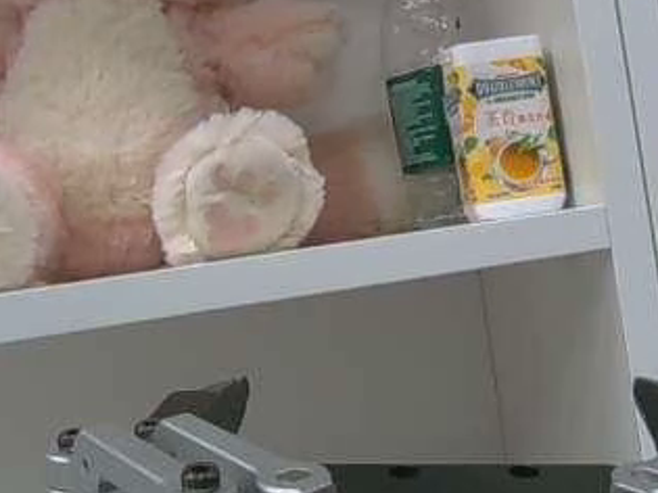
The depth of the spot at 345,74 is 538 mm.
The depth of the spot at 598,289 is 347 mm.
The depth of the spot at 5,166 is 353 mm.
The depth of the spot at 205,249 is 341 mm.
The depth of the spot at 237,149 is 335 mm.
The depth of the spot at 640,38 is 324 mm.
